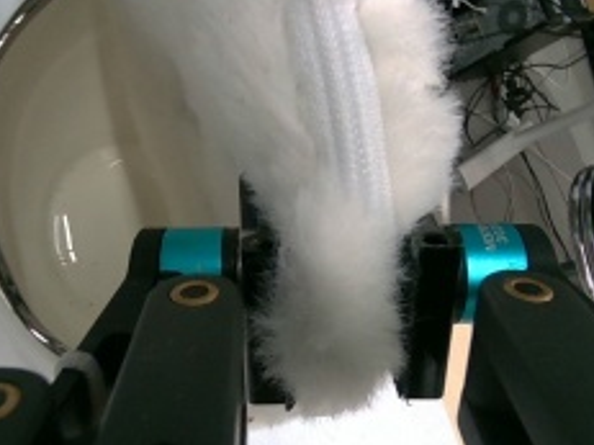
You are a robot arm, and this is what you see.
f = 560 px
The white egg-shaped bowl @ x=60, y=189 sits 7.3 in from the camera.
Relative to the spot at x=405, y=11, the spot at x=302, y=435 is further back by 5.8 in.
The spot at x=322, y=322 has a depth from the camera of 3.6 in.
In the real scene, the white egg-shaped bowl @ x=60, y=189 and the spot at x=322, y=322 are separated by 5.1 in, point to point.
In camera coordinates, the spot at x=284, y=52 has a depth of 3.5 in.
